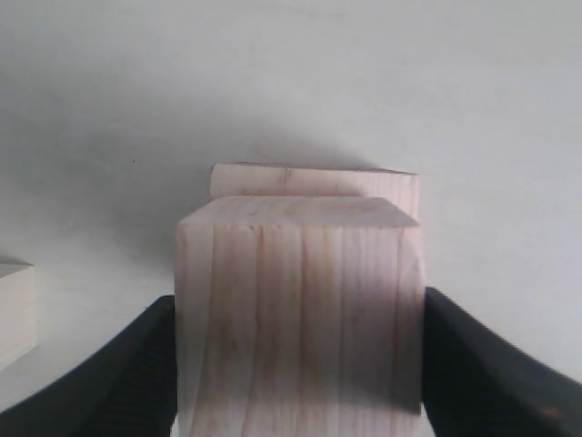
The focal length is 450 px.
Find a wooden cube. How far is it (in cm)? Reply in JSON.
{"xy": [300, 290], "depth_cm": 10.4}
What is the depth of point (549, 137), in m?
0.236
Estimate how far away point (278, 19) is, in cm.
23.9
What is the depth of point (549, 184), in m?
0.238
